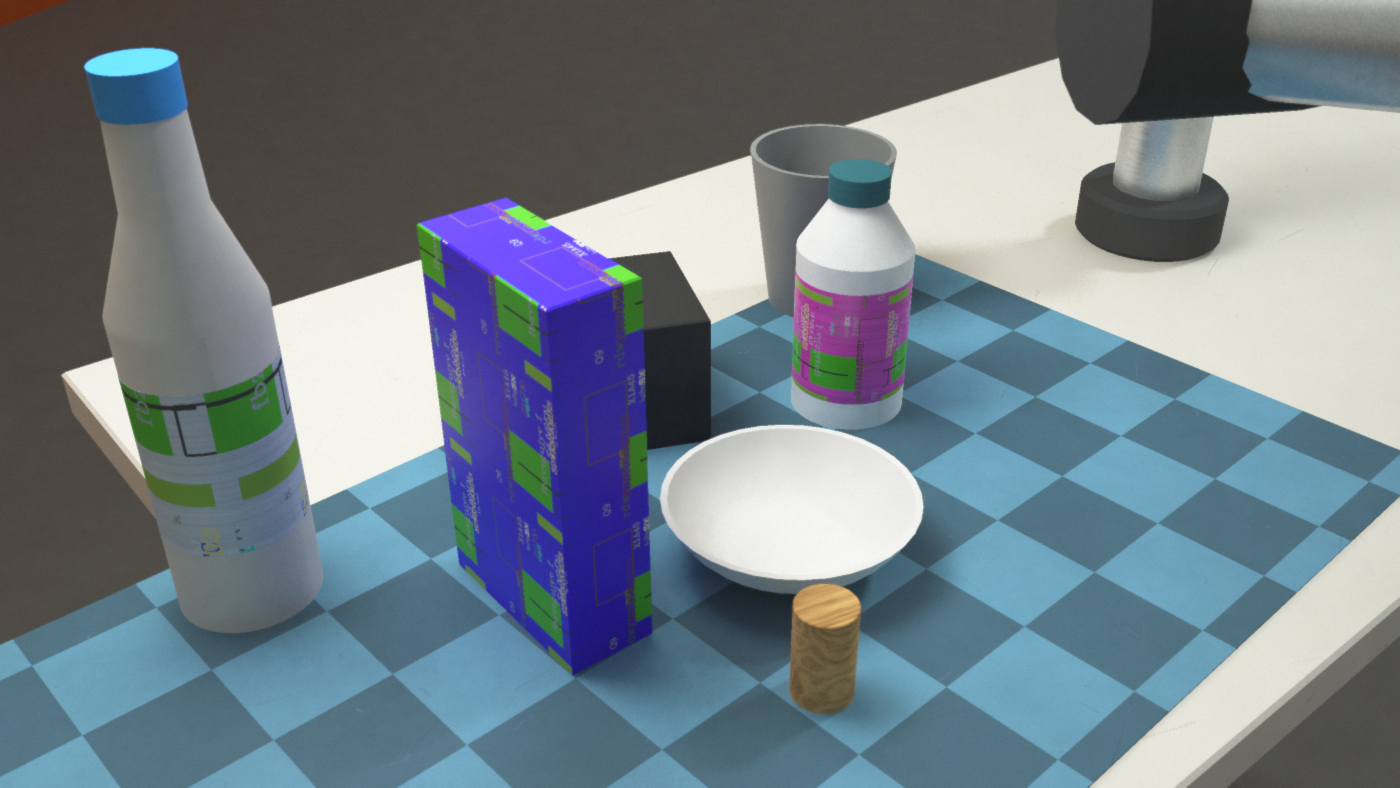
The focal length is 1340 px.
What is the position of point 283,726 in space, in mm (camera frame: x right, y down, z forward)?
(-158, 126, 509)

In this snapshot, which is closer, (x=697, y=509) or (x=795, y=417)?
(x=697, y=509)

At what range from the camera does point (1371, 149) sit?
101.3 centimetres

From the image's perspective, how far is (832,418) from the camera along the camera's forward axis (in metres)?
0.681

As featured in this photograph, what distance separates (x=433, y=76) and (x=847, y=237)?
3.229 meters

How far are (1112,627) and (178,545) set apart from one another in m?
0.381

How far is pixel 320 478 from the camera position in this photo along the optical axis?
0.650m

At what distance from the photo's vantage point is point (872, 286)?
64.1 centimetres

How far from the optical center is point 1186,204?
0.840 meters

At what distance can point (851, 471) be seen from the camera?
0.620 metres

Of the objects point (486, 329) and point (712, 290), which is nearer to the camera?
point (486, 329)

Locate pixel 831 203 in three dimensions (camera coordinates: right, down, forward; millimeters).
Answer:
(63, -92, 645)

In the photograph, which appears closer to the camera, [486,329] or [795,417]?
[486,329]

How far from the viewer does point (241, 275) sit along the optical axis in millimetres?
495

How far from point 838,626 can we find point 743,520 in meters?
0.128

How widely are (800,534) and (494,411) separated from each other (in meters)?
0.166

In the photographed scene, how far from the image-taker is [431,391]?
718 millimetres
